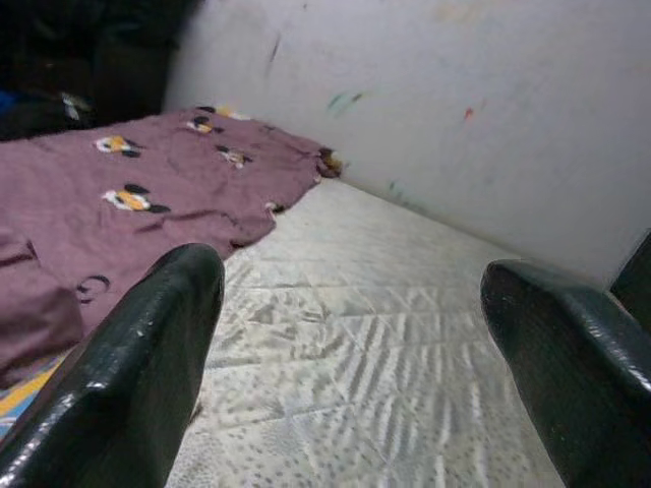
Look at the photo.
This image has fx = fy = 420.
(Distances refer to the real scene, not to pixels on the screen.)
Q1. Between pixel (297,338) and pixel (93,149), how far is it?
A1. 748 millimetres

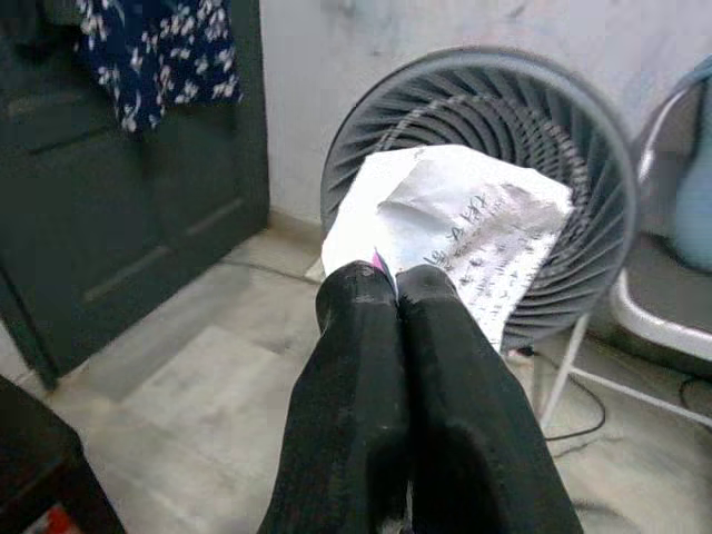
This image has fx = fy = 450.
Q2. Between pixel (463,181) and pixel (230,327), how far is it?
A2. 1101 millimetres

